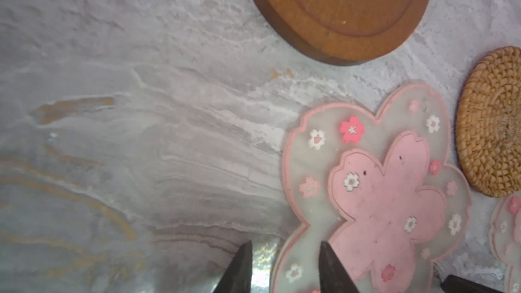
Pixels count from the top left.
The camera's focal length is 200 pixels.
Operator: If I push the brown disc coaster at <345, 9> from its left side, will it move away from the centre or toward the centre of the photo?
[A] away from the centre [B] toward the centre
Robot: [A]
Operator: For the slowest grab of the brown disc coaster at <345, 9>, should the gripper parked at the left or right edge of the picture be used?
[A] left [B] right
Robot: [A]
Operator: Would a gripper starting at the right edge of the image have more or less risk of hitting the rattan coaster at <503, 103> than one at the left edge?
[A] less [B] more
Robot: [B]
